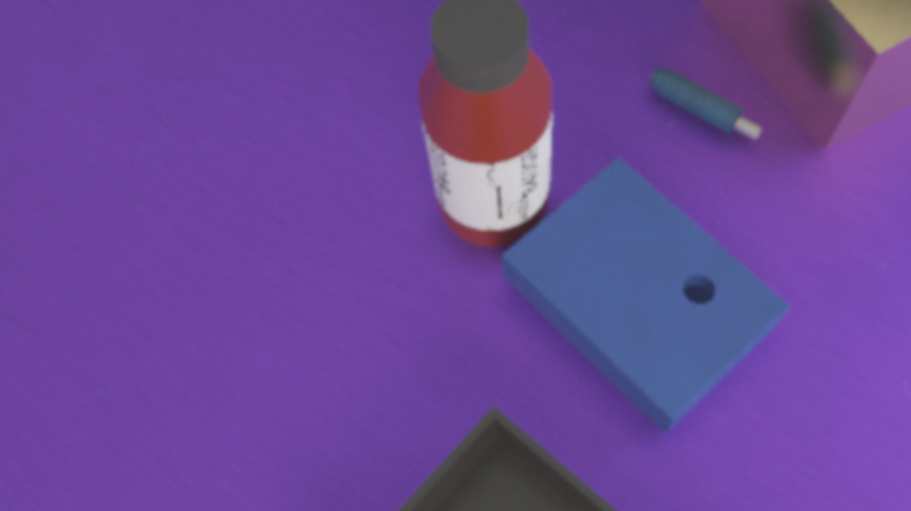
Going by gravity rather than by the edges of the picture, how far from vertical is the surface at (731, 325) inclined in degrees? 90 degrees.
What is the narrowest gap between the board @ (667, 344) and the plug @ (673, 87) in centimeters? 4 centimetres.
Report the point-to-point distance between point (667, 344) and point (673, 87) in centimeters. 12 centimetres.
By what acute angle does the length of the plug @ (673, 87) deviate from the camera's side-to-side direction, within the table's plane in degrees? 38 degrees.
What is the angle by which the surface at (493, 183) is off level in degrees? 90 degrees.
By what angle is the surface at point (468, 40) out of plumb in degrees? 90 degrees.
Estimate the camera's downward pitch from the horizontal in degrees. 64 degrees.
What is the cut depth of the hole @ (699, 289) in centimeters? 1 centimetre.
